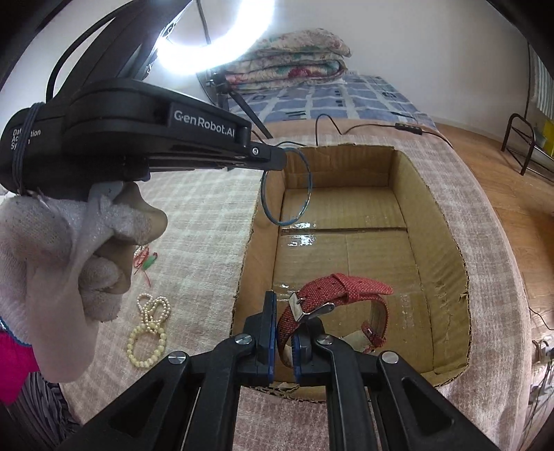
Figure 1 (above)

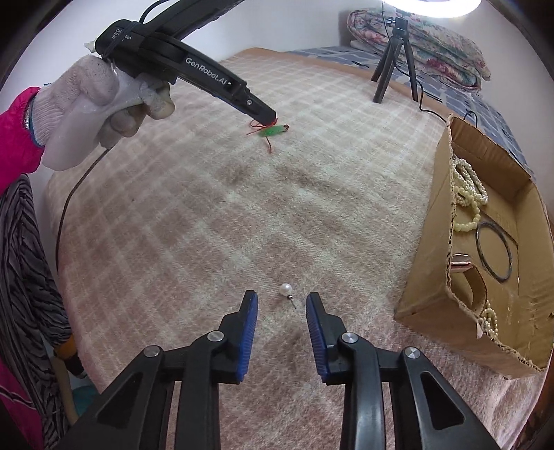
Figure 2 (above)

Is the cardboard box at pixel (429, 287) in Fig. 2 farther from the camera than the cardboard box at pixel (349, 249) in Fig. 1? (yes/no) No.
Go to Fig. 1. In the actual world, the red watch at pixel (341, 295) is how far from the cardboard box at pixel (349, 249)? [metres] 0.142 meters.
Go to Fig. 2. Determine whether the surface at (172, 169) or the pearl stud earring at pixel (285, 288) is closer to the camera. The pearl stud earring at pixel (285, 288).
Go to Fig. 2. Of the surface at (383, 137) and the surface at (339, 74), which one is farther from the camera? The surface at (339, 74).
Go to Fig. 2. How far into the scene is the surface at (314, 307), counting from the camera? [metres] 0.101 meters.
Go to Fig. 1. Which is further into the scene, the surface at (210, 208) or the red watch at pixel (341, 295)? The surface at (210, 208).
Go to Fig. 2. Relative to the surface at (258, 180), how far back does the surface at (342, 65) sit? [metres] 0.217 meters.
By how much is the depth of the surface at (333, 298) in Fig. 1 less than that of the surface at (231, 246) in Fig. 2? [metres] 0.072 meters.
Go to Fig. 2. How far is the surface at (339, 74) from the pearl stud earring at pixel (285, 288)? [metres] 0.480 meters.
